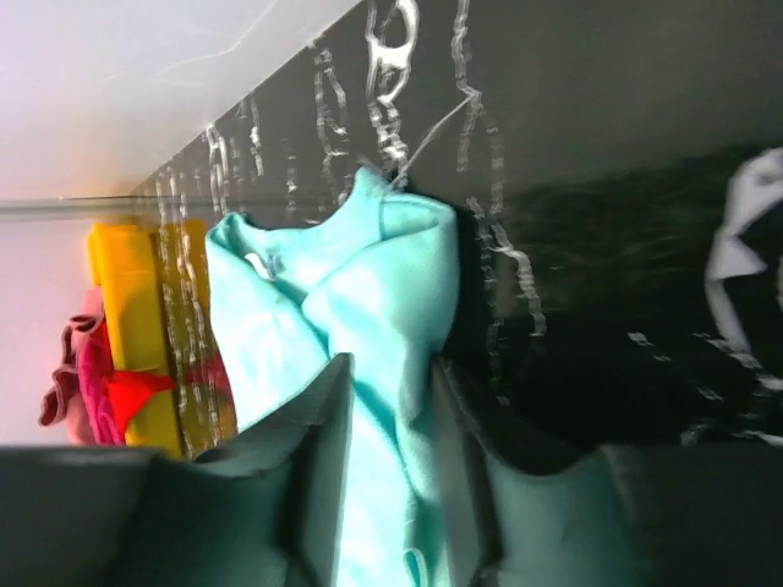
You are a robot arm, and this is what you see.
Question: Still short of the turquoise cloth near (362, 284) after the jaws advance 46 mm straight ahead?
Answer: no

